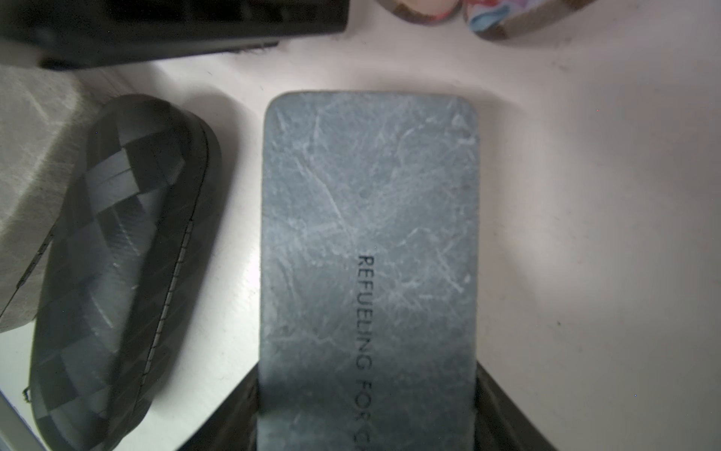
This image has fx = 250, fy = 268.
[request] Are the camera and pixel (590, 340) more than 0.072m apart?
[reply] yes
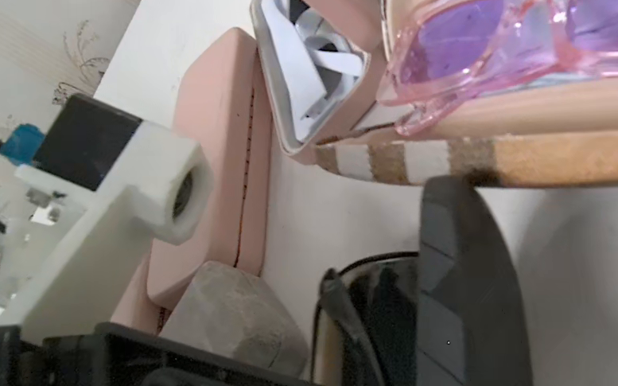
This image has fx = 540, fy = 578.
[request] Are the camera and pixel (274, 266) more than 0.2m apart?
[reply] yes
